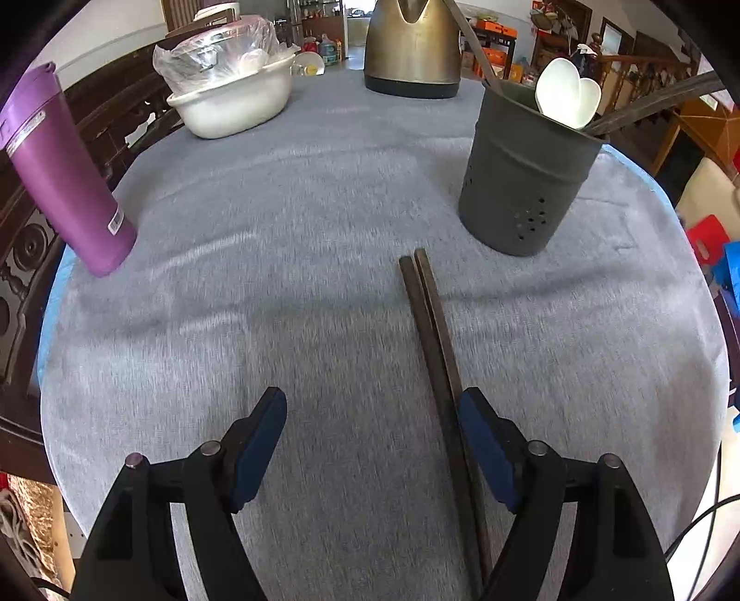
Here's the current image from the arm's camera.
At which pixel can you see the chopsticks, and how far away, in metres? (432, 351), 0.138 meters
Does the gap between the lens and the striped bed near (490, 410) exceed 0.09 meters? I can't see the striped bed here.
At which pixel can you see the holder, and how far away, in metres? (522, 180), 0.124 meters
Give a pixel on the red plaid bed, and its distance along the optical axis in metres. I can't spot any red plaid bed.
